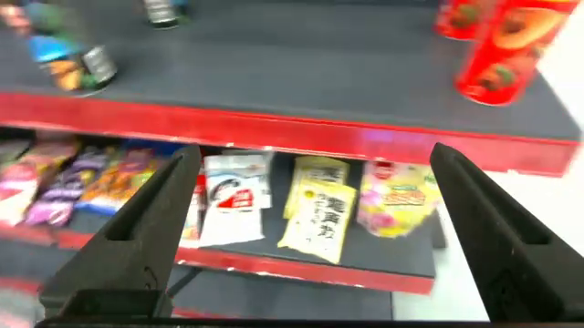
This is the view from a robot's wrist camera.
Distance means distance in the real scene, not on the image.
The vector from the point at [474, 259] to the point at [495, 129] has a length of 26.4 centimeters.
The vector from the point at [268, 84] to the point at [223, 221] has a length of 43.1 centimeters.
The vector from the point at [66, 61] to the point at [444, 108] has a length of 40.3 centimeters.
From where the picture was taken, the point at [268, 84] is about 35.8 centimeters away.
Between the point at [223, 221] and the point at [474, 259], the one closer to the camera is the point at [474, 259].
